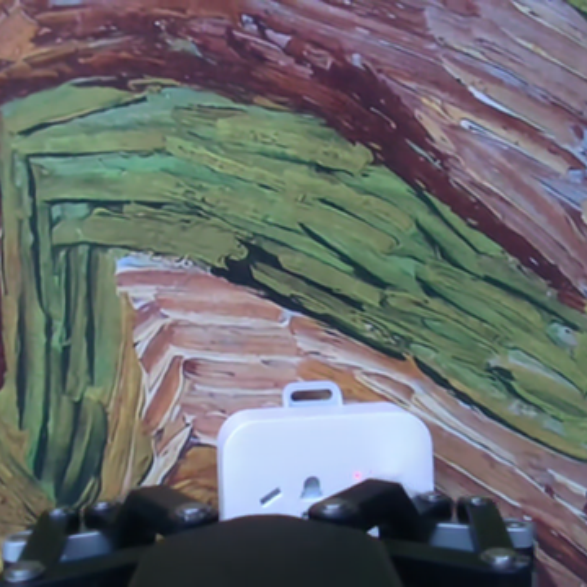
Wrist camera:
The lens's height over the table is 27.0 cm.
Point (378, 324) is 0.0 cm above the table.
